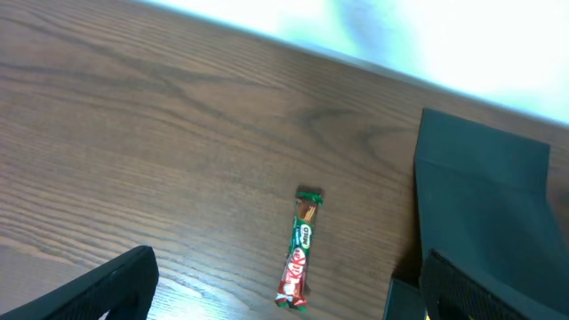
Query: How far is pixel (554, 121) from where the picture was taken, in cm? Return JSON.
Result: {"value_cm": 43.7}
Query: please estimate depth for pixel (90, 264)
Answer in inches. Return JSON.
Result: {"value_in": 13.8}
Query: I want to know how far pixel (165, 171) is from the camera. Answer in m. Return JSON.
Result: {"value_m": 0.376}
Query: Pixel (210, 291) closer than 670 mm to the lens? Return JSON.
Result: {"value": true}
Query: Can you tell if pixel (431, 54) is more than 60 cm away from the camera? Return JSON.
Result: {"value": false}
